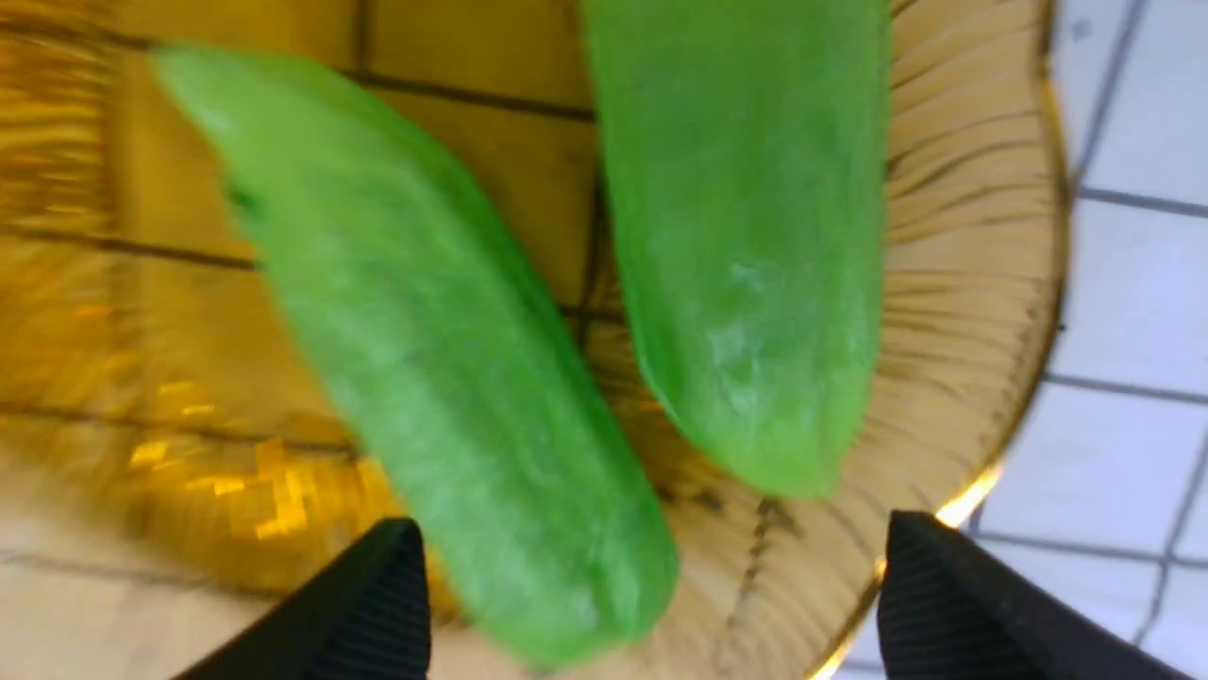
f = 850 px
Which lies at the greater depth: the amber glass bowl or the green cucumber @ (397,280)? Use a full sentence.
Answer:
Between the amber glass bowl and the green cucumber @ (397,280), the more distant from the lens is the amber glass bowl.
